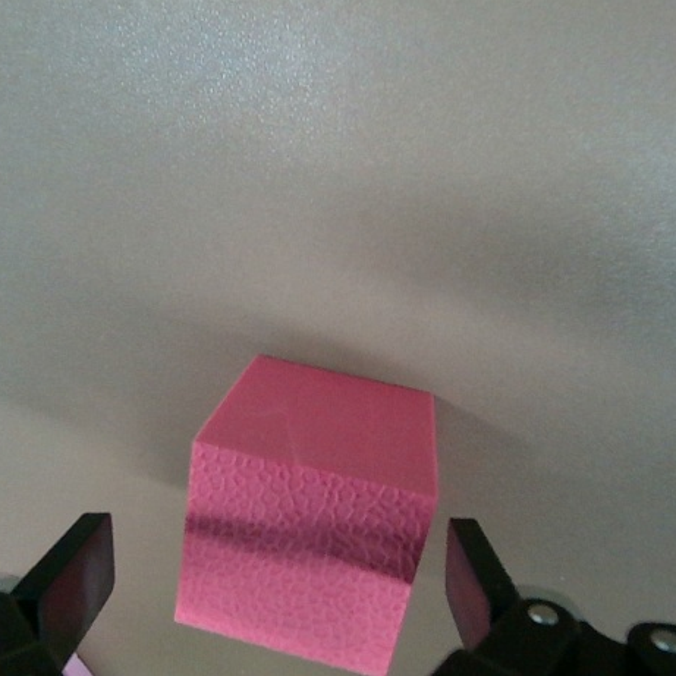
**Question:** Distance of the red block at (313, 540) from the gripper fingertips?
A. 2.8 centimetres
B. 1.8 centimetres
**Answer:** A

